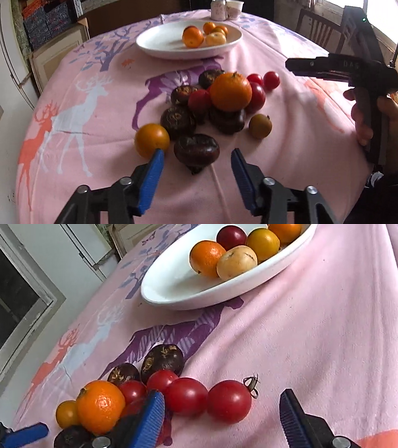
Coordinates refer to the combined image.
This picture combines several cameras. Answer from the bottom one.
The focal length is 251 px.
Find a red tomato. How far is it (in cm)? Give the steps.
Pixel: (229, 402)
Opposite edges: (208, 394), (250, 408)
Apparent size = √((250 − 208)² + (408 − 394)²) = 44 px
Real size ≈ 2.9 cm
Depth = focal length × real size / apparent size = 251 × 2.9 / 44 = 16.5 cm
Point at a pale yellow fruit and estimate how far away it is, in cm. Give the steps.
Pixel: (236, 262)
Opposite edges: (217, 271), (255, 252)
Apparent size = √((255 − 217)² + (271 − 252)²) = 42 px
Real size ≈ 4.4 cm
Depth = focal length × real size / apparent size = 251 × 4.4 / 42 = 26.3 cm
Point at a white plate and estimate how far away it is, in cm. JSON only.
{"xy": [172, 290], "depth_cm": 33.1}
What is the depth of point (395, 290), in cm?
16.3
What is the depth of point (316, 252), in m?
0.251
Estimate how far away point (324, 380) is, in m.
0.149
